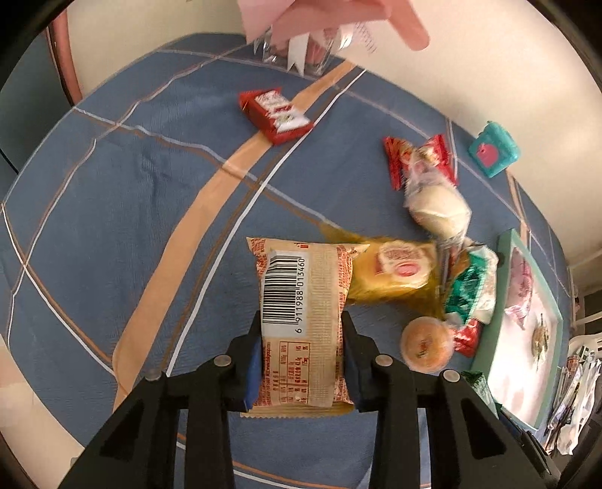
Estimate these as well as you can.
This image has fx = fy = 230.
Prompt: Check: the surface at (x=416, y=107) nearer than 200 mm to camera? Reply YES or NO.
Response: NO

Prompt: what is distance between the barcode @ (x=299, y=319) and the surface at (x=416, y=107)
Give it in mm.
Response: 429 mm

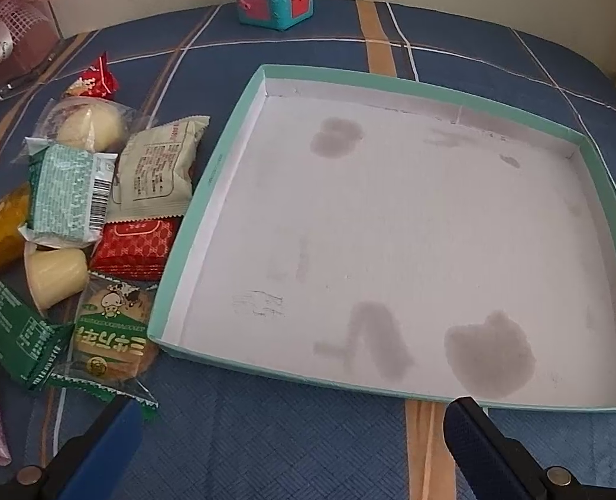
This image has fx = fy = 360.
Prompt: Check: the green biscuit pack @ (x=113, y=342) nearer than 200 mm to camera? Reply YES or NO.
Response: YES

Prompt: what is distance between the surface at (x=404, y=320) and the green biscuit pack @ (x=113, y=342)
Give it in mm.
Response: 154 mm

